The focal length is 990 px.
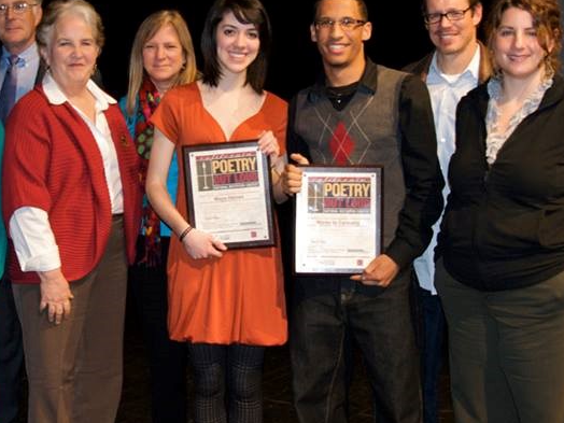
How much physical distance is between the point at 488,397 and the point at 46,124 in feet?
5.35

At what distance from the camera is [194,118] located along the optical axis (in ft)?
10.5

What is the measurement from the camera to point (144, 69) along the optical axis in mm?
3646

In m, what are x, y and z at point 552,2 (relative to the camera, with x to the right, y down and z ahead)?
(0.79, -0.61, 2.91)

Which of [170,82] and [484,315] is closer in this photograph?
[484,315]

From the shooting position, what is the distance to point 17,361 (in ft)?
12.8

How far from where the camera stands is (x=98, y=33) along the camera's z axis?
10.9ft

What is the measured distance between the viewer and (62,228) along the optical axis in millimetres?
3189

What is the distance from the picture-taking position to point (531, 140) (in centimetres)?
286

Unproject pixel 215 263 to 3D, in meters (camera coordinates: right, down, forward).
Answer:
(-0.21, 0.17, 3.19)

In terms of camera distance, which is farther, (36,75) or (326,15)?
(36,75)

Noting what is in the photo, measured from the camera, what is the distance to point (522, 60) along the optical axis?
9.47 ft

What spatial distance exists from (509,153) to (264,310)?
0.92 metres

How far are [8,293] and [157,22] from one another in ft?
3.92

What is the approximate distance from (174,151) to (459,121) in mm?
941

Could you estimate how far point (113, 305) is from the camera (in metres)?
3.39

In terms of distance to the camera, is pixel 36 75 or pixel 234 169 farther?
pixel 36 75

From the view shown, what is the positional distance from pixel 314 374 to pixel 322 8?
1.19m

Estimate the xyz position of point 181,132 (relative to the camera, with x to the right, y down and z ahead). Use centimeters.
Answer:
(-33, -26, 320)

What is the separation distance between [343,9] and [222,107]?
19.9 inches

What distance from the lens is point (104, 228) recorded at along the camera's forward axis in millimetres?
3263
